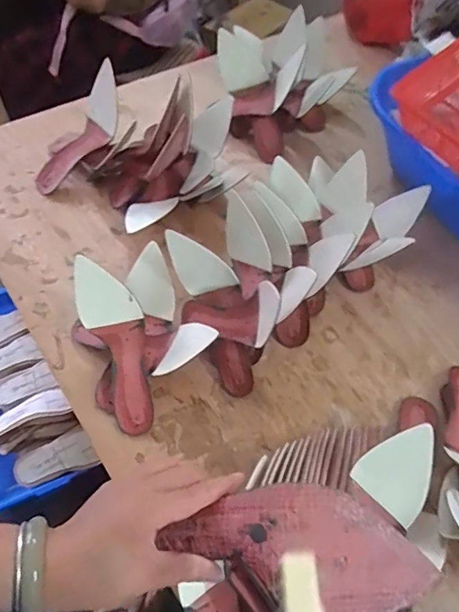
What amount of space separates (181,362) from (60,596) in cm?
36.9

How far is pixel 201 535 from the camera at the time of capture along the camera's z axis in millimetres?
367

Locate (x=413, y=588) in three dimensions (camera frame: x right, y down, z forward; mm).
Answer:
(130, 199, 337)

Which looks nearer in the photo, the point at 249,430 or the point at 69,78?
the point at 249,430

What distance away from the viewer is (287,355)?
0.776 metres

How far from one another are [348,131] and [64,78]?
109.3 cm

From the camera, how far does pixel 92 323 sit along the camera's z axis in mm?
737

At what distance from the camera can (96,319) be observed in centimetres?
73.5

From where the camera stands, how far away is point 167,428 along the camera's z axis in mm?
707

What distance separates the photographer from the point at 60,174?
37.53 inches

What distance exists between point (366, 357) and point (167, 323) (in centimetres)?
32.6

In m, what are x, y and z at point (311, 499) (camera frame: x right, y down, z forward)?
(0.059, 0.139, 0.347)

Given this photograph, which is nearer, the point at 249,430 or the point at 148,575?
the point at 148,575

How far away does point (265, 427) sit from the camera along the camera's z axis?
0.713 m

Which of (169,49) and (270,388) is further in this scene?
(169,49)

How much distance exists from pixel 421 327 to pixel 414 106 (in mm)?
369

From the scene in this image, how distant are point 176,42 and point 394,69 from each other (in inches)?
35.74

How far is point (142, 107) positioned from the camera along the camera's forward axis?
1125 mm

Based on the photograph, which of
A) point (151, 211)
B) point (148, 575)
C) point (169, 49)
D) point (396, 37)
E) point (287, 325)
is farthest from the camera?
point (169, 49)

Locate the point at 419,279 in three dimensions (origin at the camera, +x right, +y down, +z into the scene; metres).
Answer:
(0.342, -0.047, 0.867)

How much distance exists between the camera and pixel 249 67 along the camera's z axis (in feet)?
3.452

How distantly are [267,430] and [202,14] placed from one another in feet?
8.159

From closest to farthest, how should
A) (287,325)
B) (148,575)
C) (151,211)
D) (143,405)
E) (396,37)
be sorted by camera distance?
(148,575) < (143,405) < (287,325) < (151,211) < (396,37)
